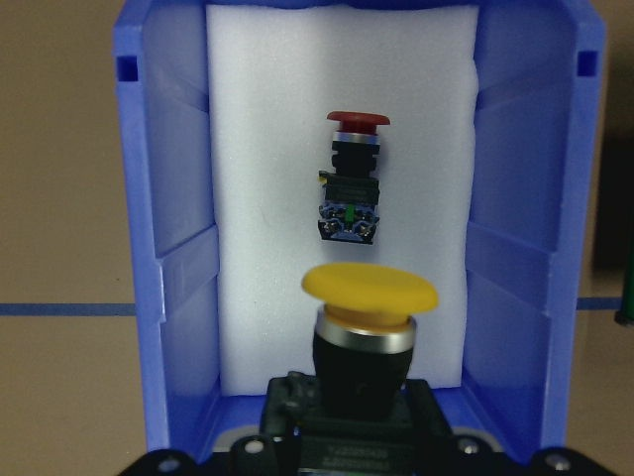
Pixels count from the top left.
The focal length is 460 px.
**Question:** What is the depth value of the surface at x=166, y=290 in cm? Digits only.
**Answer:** 21.0

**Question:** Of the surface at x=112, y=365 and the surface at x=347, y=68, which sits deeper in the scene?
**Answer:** surface at x=112, y=365

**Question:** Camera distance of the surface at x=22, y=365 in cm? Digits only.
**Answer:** 35.4

